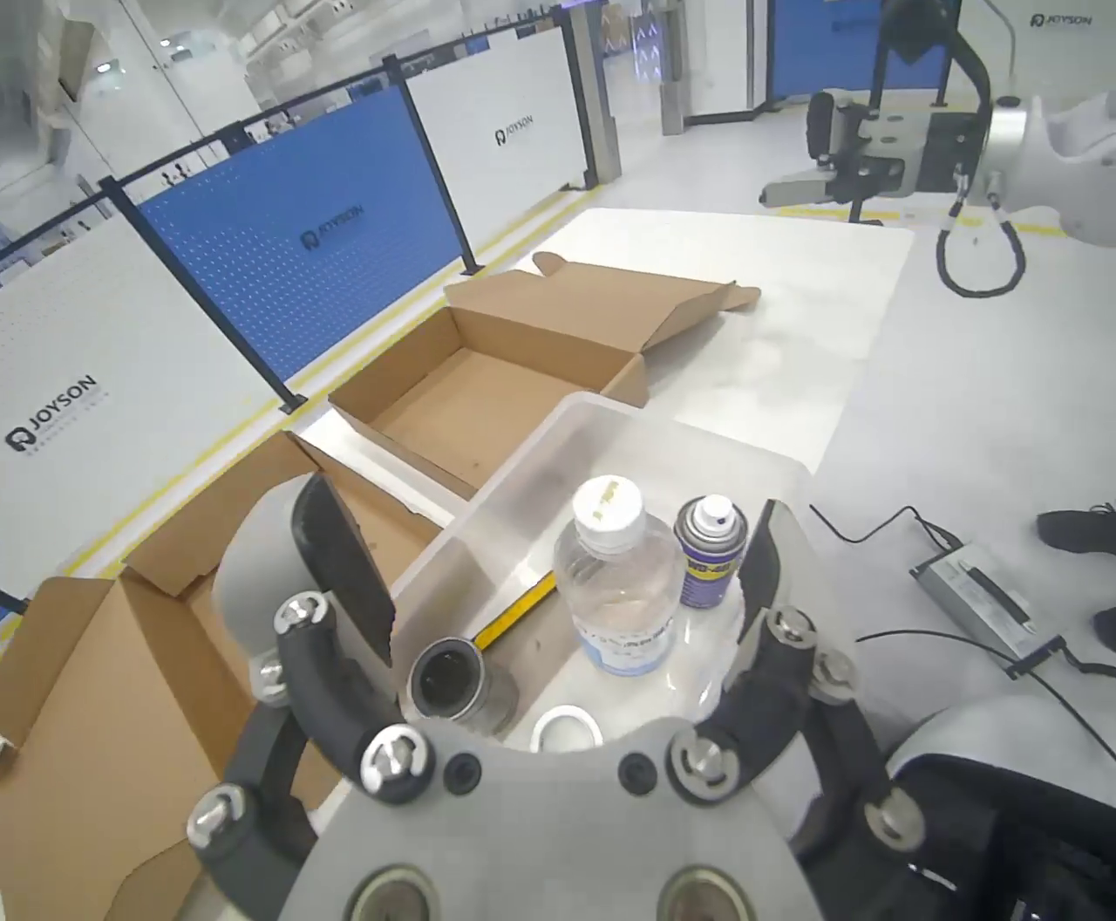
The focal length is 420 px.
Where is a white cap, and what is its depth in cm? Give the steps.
Pixel: (606, 503)
Edges: (602, 476), (616, 553)
Span in pixels = sqrt((616 - 602)^2 + (553 - 476)^2) = 78 px
True span ≈ 3.5 cm
Depth = focal length * true span / span in pixels = 420 * 3.5 / 78 = 18.8 cm
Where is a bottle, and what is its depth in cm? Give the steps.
Pixel: (617, 561)
Edges: (565, 599), (680, 548)
Span in pixels = sqrt((680 - 565)^2 + (599 - 548)^2) = 126 px
True span ≈ 6.4 cm
Depth = focal length * true span / span in pixels = 420 * 6.4 / 126 = 21.3 cm
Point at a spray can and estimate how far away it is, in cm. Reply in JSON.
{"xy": [711, 528], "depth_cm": 24.2}
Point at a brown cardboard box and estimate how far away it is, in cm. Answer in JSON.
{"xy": [471, 382], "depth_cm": 56.5}
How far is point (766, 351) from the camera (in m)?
0.482
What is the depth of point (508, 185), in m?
2.895
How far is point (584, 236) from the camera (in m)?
0.790
